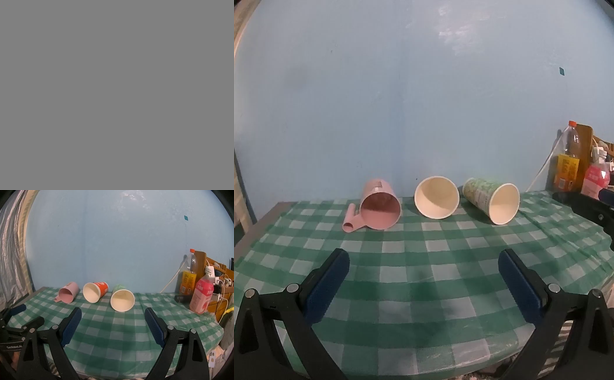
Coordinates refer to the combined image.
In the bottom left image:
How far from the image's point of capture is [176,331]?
6.0 cm

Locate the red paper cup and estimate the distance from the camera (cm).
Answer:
(95,291), 41.2 cm

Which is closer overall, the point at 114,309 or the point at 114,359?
the point at 114,359

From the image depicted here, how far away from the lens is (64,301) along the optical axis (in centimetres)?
35.8

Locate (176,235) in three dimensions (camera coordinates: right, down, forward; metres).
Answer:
(0.337, -0.262, 0.339)

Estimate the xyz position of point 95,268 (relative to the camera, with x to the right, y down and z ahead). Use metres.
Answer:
(-0.088, -0.082, 0.445)

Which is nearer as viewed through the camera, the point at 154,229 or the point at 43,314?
the point at 43,314

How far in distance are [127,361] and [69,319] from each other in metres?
0.17

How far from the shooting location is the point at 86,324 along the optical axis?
255mm

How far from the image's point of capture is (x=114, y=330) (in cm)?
23.8

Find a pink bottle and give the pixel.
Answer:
(202, 295)

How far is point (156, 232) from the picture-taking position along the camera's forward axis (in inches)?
13.81

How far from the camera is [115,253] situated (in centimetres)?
41.1

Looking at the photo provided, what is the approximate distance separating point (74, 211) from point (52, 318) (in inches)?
20.73

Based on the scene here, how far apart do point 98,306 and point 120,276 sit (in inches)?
7.42

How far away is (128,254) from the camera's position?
0.41 metres

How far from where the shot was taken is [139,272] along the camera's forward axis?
43.4 centimetres

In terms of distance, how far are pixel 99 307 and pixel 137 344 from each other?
0.21m

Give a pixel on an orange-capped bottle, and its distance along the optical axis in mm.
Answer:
(188, 279), 336 mm
